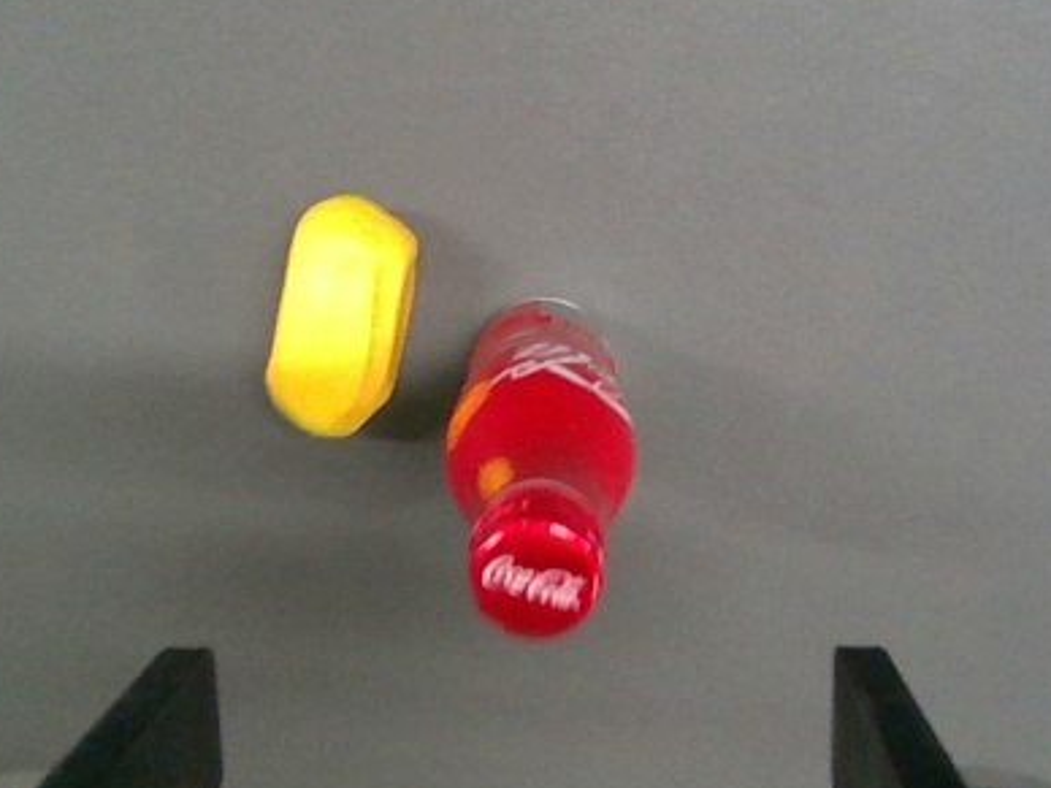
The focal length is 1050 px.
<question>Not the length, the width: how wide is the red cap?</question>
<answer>24 mm</answer>
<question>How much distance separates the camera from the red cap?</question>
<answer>186 mm</answer>
